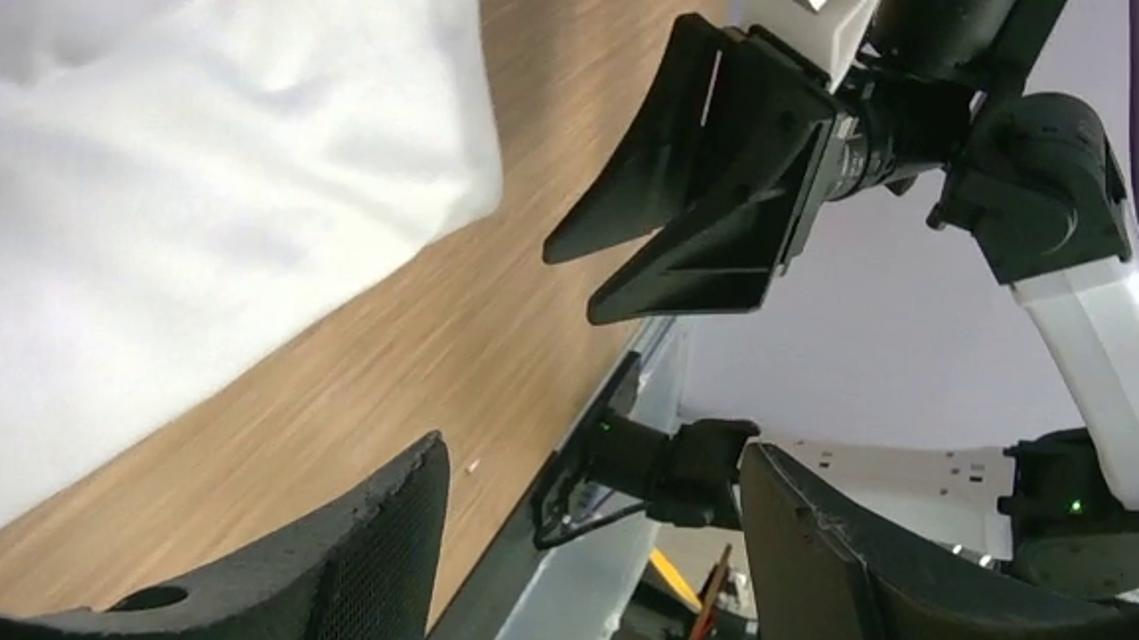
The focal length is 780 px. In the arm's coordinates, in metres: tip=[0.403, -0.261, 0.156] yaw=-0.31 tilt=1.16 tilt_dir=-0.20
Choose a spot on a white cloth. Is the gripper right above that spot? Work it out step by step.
White cloth: at (239, 103)
Spot straight below the gripper: (117, 272)
Offset right in the picture ≈ 0.047 m
Offset up in the picture ≈ 0.023 m
Picture right, in the arm's axes = (cos(yaw), sin(yaw)) = (cos(-0.31), sin(-0.31)) = (0.952, -0.305)
Picture up, in the arm's axes = (-sin(yaw), cos(yaw)) = (0.305, 0.952)
Move = offset right × picture right + offset up × picture up = 0.047 × (0.952, -0.305) + 0.023 × (0.305, 0.952) = (0.052, 0.008) m
Target = tip + move = (0.403, -0.261) + (0.052, 0.008) = (0.455, -0.253) m
Length of the move = √(0.052² + 0.008²) = 0.053 m
Lined up (within 0.02 m)? 0.053 ≥ 0.02, so no
